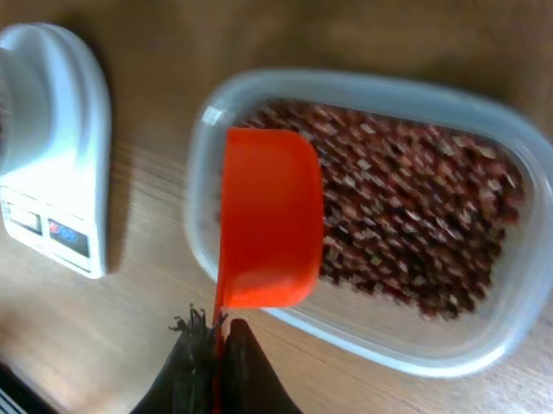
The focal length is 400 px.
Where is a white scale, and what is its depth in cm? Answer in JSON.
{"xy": [50, 192], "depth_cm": 37.6}
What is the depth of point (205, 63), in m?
0.290
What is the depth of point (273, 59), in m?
0.262
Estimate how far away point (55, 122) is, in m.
0.329
